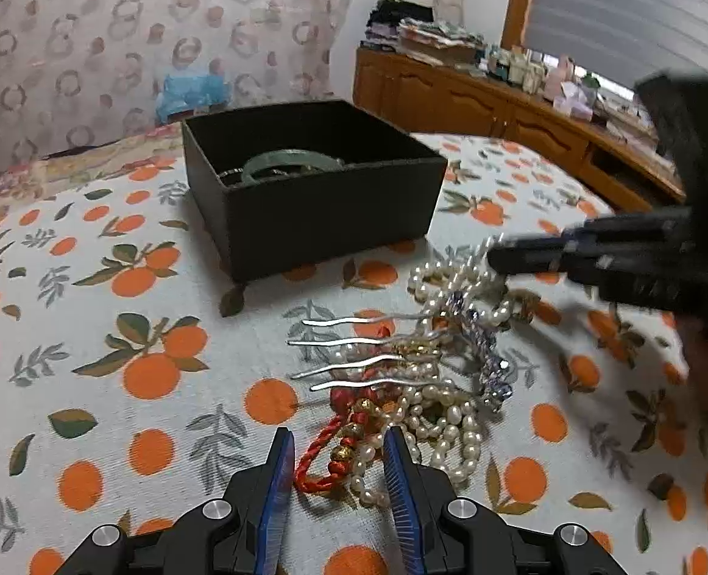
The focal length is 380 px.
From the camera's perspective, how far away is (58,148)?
141.6 centimetres

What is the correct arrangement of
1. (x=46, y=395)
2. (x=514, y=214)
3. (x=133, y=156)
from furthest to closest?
1. (x=133, y=156)
2. (x=514, y=214)
3. (x=46, y=395)

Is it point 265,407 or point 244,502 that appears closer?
point 244,502

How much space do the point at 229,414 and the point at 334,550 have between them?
66 mm

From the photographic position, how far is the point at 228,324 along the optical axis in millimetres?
169

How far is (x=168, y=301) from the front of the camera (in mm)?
175

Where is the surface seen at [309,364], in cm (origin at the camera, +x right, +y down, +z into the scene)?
(-1.9, 3.3, 15.8)

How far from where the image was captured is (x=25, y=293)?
0.549 feet

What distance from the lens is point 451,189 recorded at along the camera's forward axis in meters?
0.306

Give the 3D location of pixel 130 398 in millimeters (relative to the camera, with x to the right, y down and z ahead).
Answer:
(-95, 44, 133)

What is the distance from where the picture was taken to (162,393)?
0.451ft

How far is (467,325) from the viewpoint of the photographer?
0.172 meters

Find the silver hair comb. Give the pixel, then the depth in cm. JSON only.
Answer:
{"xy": [357, 341], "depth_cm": 17.1}

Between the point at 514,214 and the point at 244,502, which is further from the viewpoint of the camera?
the point at 514,214

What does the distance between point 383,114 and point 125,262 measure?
2.101m

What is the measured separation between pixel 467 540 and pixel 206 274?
17.8 cm

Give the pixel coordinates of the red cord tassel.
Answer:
(335, 454)

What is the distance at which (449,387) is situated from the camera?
0.493 feet

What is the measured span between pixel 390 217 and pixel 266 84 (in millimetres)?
2050
